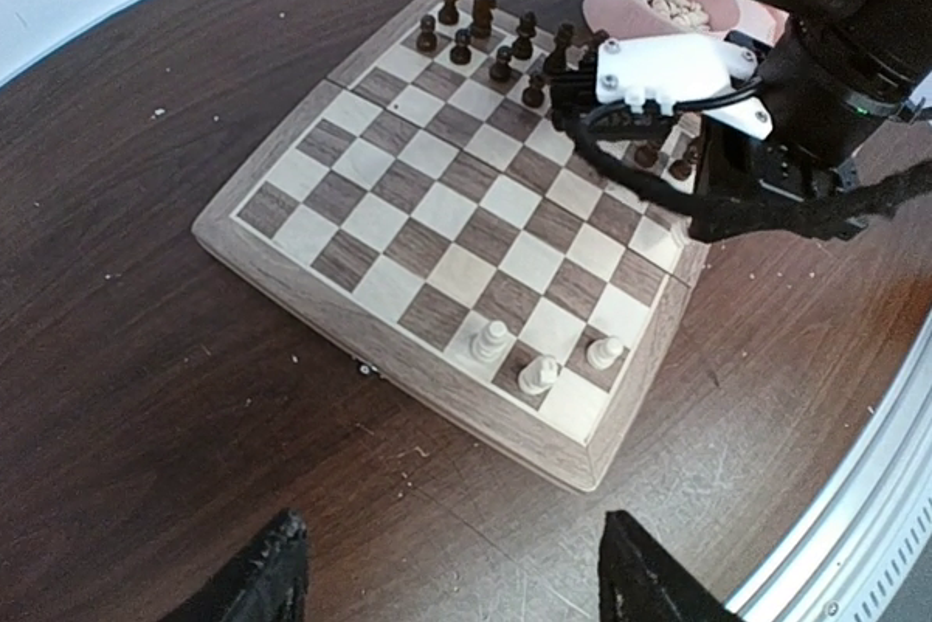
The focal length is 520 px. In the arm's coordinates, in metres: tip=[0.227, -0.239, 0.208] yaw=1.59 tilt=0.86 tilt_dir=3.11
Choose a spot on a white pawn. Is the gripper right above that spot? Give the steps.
White pawn: pixel (540, 376)
Going straight down, the gripper lands at: (432, 510)
Gap right in the picture ≈ 0.050 m
Gap up in the picture ≈ 0.066 m
Picture right, in the arm's axes = (cos(yaw), sin(yaw)) = (cos(1.59), sin(1.59)) = (-0.019, 1.000)
Picture up, in the arm's axes = (-sin(yaw), cos(yaw)) = (-1.000, -0.019)
Move = gap right × picture right + gap up × picture up = 0.050 × (-0.019, 1.000) + 0.066 × (-1.000, -0.019) = (-0.067, 0.049) m
Goal = tip + move = (0.227, -0.239) + (-0.067, 0.049) = (0.160, -0.190) m
Length of the move = √((-0.067)² + 0.049²) = 0.083 m
Lined up (within 0.02 m)? 0.083 ≥ 0.02, so no
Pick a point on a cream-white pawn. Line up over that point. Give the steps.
Cream-white pawn: pixel (489, 345)
Going straight down, the gripper lands at: (432, 510)
Gap right in the picture ≈ 0.028 m
Gap up in the picture ≈ 0.087 m
Picture right, in the arm's axes = (cos(yaw), sin(yaw)) = (cos(1.59), sin(1.59)) = (-0.019, 1.000)
Picture up, in the arm's axes = (-sin(yaw), cos(yaw)) = (-1.000, -0.019)
Move = gap right × picture right + gap up × picture up = 0.028 × (-0.019, 1.000) + 0.087 × (-1.000, -0.019) = (-0.088, 0.026) m
Goal = tip + move = (0.227, -0.239) + (-0.088, 0.026) = (0.139, -0.213) m
Length of the move = √((-0.088)² + 0.026²) = 0.092 m
Lined up before the move (within 0.02 m)? 0.092 ≥ 0.02, so no
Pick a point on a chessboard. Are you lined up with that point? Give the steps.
Chessboard: pixel (416, 210)
Going straight down, the gripper lands at: (432, 510)
Gap right in the picture ≈ -0.014 m
Gap up in the picture ≈ 0.173 m
Picture right, in the arm's axes = (cos(yaw), sin(yaw)) = (cos(1.59), sin(1.59)) = (-0.019, 1.000)
Picture up, in the arm's axes = (-sin(yaw), cos(yaw)) = (-1.000, -0.019)
Move = gap right × picture right + gap up × picture up = -0.014 × (-0.019, 1.000) + 0.173 × (-1.000, -0.019) = (-0.173, -0.017) m
Goal = tip + move = (0.227, -0.239) + (-0.173, -0.017) = (0.054, -0.256) m
Length of the move = √((-0.173)² + (-0.017)²) = 0.174 m
Lined up (within 0.02 m)? 0.174 ≥ 0.02, so no
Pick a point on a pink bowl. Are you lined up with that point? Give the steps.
Pink bowl: pixel (613, 8)
Going straight down, the gripper lands at: (432, 510)
Gap right in the picture ≈ 0.145 m
Gap up in the picture ≈ 0.379 m
Picture right, in the arm's axes = (cos(yaw), sin(yaw)) = (cos(1.59), sin(1.59)) = (-0.019, 1.000)
Picture up, in the arm's axes = (-sin(yaw), cos(yaw)) = (-1.000, -0.019)
Move = gap right × picture right + gap up × picture up = 0.145 × (-0.019, 1.000) + 0.379 × (-1.000, -0.019) = (-0.382, 0.138) m
Goal = tip + move = (0.227, -0.239) + (-0.382, 0.138) = (-0.155, -0.101) m
Length of the move = √((-0.382)² + 0.138²) = 0.406 m
Lined up (within 0.02 m)? 0.406 ≥ 0.02, so no
